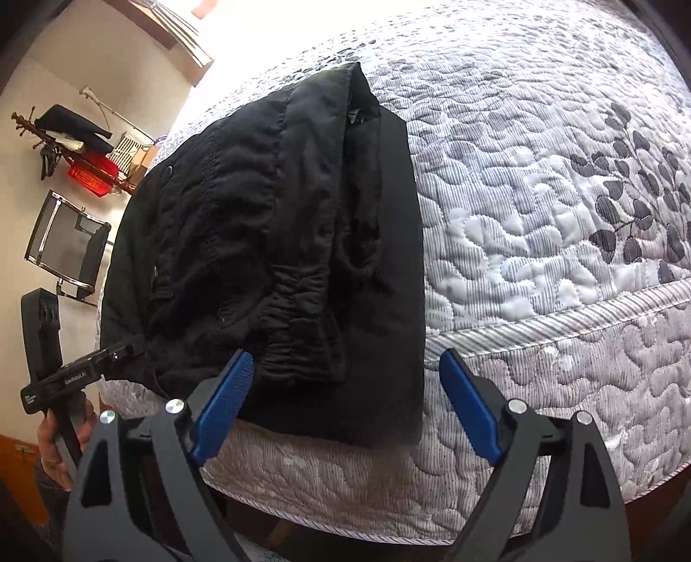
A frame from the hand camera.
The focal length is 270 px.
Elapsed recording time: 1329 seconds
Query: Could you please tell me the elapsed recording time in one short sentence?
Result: The elapsed recording time is 1329 seconds.
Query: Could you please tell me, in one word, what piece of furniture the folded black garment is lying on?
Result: Bed
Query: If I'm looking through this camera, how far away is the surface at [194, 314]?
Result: 14.5 centimeters, roughly.
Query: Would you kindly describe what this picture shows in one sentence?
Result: A gripper with two blue-padded fingers is held over a folded black garment on a bed with a pale quilted cover, with a second gripper held by a hand at the left.
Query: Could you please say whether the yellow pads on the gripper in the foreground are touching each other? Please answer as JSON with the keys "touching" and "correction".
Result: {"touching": false, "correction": "The pads are blue, not yellow."}
